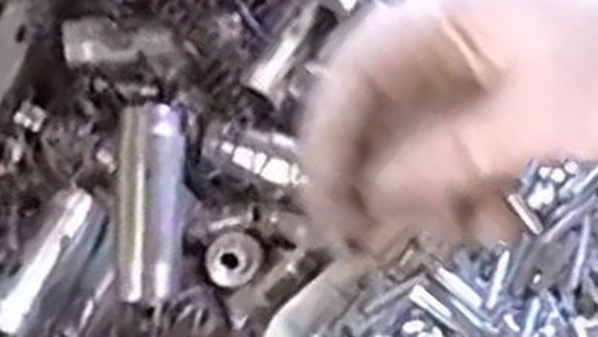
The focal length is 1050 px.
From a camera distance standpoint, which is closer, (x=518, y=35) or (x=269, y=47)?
(x=518, y=35)

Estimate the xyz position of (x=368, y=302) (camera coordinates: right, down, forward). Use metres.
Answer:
(0.026, 0.051, 0.401)

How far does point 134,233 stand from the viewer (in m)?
0.382

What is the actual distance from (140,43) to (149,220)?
8.8 cm

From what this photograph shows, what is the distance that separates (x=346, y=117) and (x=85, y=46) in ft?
0.591

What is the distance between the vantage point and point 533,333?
37.9 cm

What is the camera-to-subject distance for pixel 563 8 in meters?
0.275

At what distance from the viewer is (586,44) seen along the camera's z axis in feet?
0.894

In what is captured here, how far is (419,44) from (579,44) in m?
0.044

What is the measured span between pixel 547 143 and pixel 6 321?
0.202 meters

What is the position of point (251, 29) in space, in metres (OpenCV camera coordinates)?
(-0.019, -0.057, 0.444)

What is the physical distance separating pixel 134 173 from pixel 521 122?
161 mm

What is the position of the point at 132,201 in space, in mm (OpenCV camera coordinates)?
(-58, 12, 386)

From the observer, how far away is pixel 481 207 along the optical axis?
0.973ft

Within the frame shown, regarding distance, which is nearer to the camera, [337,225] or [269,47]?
[337,225]

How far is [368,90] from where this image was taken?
29.1 centimetres

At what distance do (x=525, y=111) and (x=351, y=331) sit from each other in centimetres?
14.6

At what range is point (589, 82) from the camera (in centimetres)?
27.3

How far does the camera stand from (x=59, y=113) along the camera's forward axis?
1.463 feet

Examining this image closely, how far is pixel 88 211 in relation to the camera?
16.45 inches
